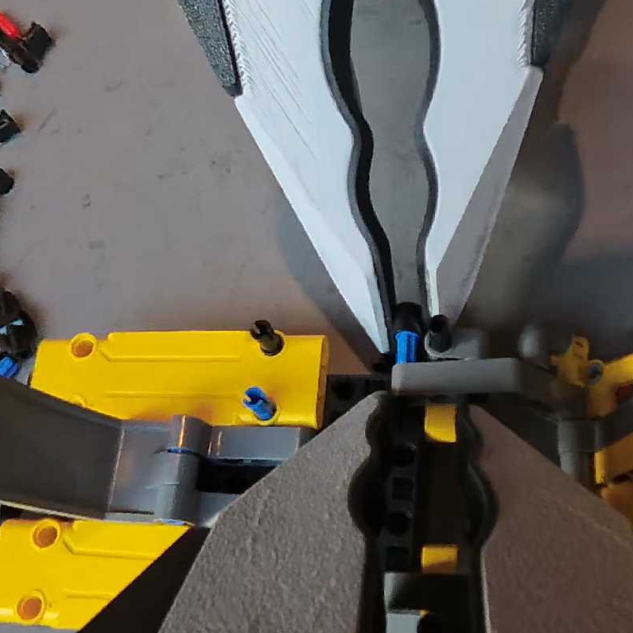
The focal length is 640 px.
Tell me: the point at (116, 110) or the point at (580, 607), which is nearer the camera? The point at (580, 607)
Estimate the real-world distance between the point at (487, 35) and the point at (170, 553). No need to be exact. 0.11 m
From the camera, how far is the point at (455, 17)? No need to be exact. 0.14 m
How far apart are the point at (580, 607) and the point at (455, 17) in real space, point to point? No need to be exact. 0.11 m
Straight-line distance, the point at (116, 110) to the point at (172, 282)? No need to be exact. 0.07 m
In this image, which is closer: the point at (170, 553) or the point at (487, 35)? The point at (170, 553)
